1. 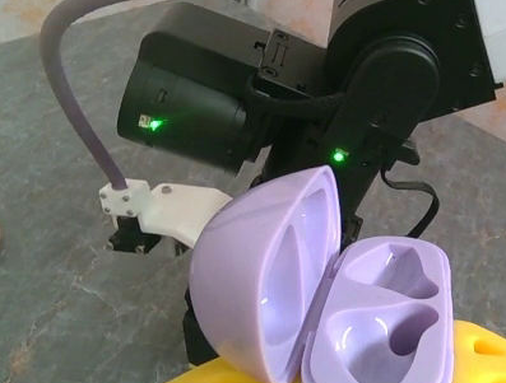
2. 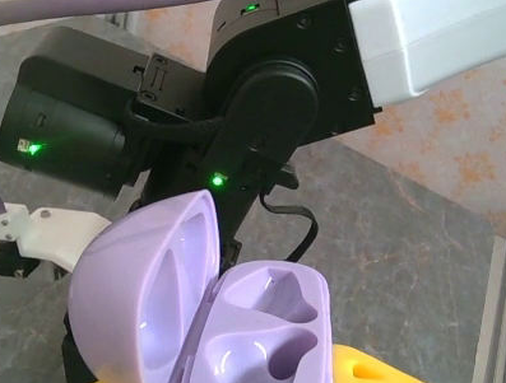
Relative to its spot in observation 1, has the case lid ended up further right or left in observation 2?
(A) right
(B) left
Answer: (B)
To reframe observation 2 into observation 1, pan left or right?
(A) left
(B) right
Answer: (A)
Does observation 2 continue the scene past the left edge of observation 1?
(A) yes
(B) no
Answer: (B)
